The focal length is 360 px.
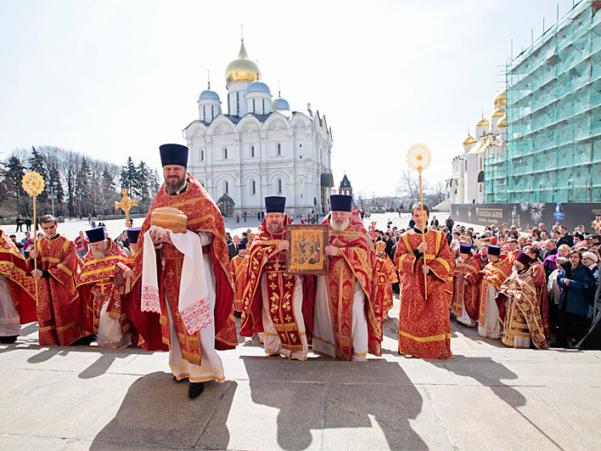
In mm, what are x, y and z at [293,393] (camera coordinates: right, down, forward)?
(-61, 1430, 3082)

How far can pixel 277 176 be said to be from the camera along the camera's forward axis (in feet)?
159

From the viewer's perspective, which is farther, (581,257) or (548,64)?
(548,64)

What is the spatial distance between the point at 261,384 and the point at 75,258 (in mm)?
3864

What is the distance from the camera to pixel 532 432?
2.50 meters

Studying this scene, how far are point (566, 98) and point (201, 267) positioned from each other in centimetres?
2728

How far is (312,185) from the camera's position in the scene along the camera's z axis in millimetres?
47948

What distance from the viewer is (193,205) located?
3.42 meters

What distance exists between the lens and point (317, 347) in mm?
4595

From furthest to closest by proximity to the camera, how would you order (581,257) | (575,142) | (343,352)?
(575,142) → (581,257) → (343,352)

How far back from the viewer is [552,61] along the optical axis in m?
23.8

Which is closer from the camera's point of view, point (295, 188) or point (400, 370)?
point (400, 370)

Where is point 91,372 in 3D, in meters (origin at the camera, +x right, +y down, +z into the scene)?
(-2.02, 1.41, 3.52)

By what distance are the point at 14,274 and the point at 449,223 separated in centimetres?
1349

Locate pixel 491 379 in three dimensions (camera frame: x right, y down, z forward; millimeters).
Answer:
(1770, 1427, 3334)

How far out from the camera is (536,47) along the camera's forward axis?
24810 mm

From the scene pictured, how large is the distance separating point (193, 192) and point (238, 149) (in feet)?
155

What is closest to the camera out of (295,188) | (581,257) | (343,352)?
(343,352)

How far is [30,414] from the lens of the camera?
2.79 m

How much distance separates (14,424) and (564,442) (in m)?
3.87

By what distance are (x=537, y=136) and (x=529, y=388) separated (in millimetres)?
28875

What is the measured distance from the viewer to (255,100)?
164ft

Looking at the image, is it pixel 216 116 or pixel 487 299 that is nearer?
pixel 487 299
